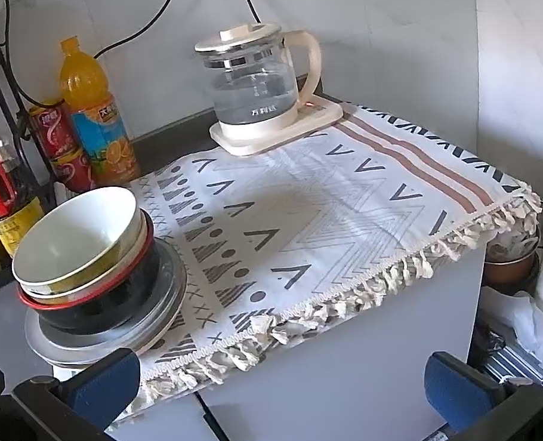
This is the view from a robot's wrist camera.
Comparing the point at (365, 322) with the point at (300, 60), the object at greater depth is the point at (300, 60).
The camera sees the point at (492, 45) at a depth of 1.09 m.
When the point at (225, 96) and the point at (191, 243) are compared by distance to the camera, the closer is the point at (191, 243).
The point at (144, 421) has a depth from the camera of 0.48 m.
The point at (323, 52) sits 0.94 m from the camera.
The distance separating the point at (323, 52) and the point at (492, 45) is roughly 0.55 m.
